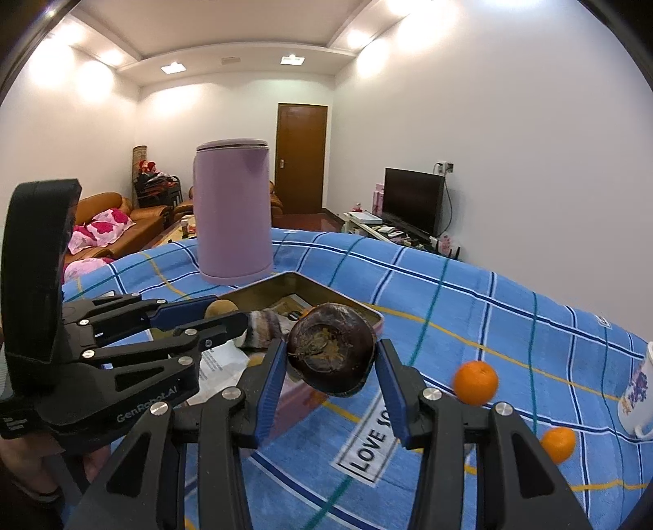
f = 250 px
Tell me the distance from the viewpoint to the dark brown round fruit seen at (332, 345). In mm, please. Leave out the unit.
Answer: 111
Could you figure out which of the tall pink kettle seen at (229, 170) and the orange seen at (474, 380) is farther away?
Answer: tall pink kettle
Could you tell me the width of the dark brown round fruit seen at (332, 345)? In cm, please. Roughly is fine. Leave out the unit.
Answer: 4
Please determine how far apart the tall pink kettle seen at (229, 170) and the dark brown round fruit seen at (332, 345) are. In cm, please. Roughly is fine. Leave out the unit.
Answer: 31
